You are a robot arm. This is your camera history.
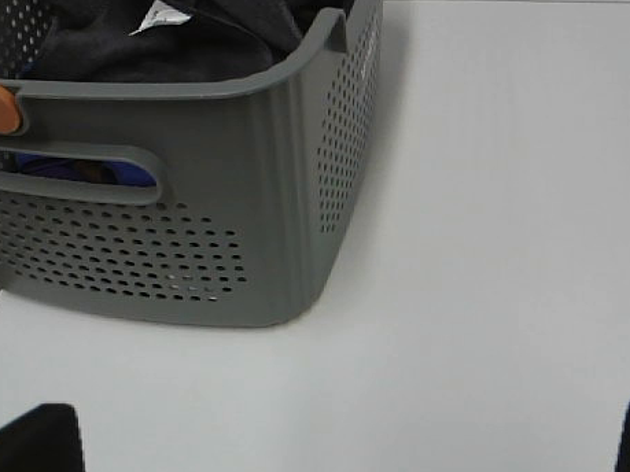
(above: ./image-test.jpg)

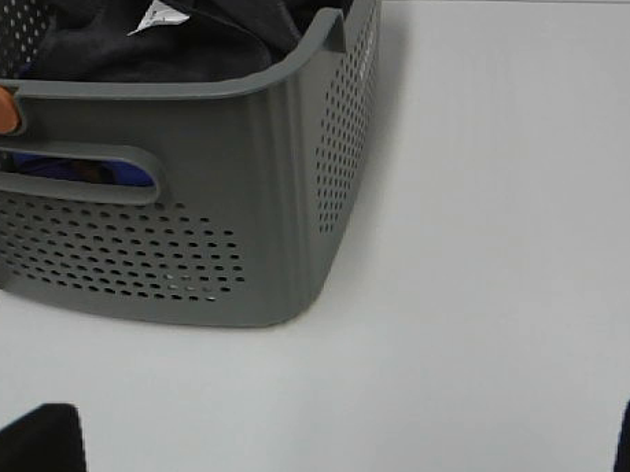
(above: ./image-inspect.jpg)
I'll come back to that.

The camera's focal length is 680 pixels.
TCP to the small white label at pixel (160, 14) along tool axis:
38.4 cm.
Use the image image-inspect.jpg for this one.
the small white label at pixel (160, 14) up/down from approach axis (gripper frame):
Up 7.2 cm.
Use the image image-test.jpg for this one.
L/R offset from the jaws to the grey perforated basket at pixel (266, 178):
Left 3.8 cm.
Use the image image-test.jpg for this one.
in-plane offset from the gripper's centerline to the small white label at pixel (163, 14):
Left 11.9 cm; up 7.2 cm.
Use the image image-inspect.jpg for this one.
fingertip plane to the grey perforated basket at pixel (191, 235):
23.7 cm.
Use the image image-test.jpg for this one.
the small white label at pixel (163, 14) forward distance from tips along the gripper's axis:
38.4 cm.
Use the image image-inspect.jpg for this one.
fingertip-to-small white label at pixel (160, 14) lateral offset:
Left 12.2 cm.
